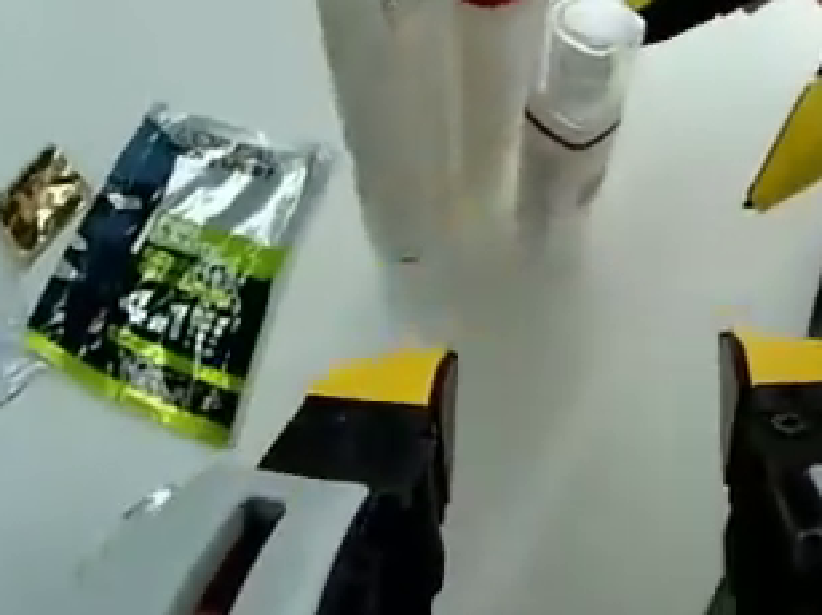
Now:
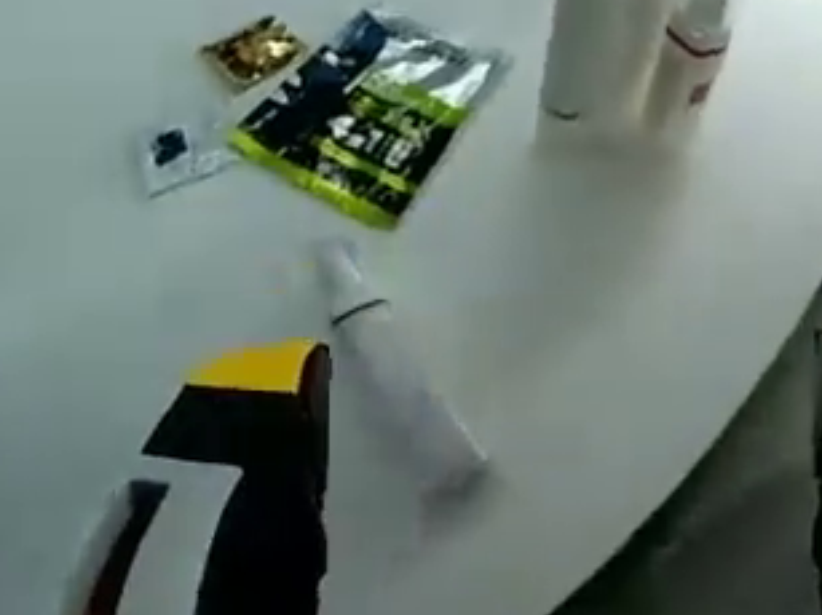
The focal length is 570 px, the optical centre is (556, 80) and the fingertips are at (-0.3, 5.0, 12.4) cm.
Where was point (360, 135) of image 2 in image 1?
[160, 314]
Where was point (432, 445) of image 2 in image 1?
out of view
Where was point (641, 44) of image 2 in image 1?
[493, 129]
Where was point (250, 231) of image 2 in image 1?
[72, 471]
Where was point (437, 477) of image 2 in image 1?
out of view
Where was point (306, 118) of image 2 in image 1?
[98, 299]
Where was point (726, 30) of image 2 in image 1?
[614, 108]
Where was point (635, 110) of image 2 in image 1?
[506, 207]
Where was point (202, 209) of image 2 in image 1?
[18, 445]
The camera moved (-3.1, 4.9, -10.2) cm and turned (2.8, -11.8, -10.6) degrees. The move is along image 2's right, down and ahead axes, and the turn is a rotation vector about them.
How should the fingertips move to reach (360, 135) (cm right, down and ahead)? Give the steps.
In image 1: (160, 314)
Lens distortion: too large to triangulate
Depth by eye ≈ 31.5 cm
Right of the camera ≈ -11.3 cm
Down from the camera ≈ 3.2 cm
From the fingertips = (right, down, depth) − fingertips = (-11.3, 3.2, 31.5) − (-0.3, 5.0, 12.4) = (-11.0, -1.8, 19.1) cm
Between the fingers? no
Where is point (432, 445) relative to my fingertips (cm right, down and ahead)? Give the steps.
In image 1: out of view, so can't triangulate
Depth by eye ≈ 17.6 cm
Right of the camera ≈ -4.6 cm
Down from the camera ≈ 13.6 cm
From the fingertips = (right, down, depth) − fingertips = (-4.6, 13.6, 17.6) − (-0.3, 5.0, 12.4) = (-4.3, 8.6, 5.2) cm
Between the fingers? no
